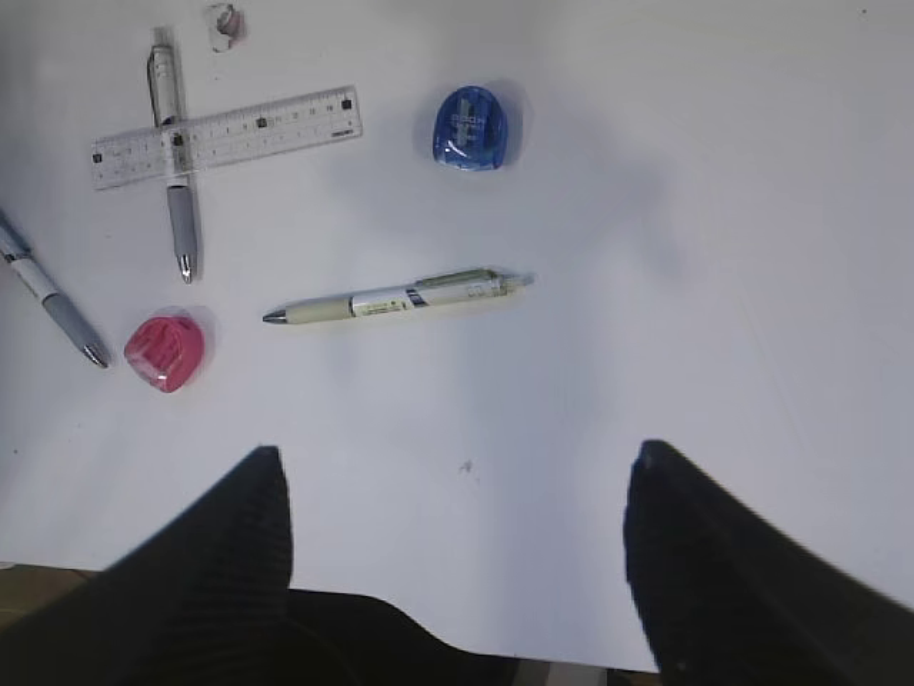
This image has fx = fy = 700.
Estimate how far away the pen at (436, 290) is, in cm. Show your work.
True size ≈ 15.0 cm
Edge pixels: (264, 316), (529, 276)
Size in pixels = sqrt((529 - 264)^2 + (316 - 276)^2) = 268 px
Distance = focal length * true size / size in pixels = 700 * 15.0 / 268 = 39.2 cm
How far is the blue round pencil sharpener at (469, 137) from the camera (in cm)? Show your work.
True size ≈ 4.2 cm
Edge pixels: (466, 169), (476, 86)
Size in pixels = sqrt((476 - 466)^2 + (169 - 86)^2) = 84 px
Distance = focal length * true size / size in pixels = 700 * 4.2 / 84 = 35.0 cm
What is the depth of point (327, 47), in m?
0.393
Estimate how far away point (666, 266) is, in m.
0.349
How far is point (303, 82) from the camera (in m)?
0.397
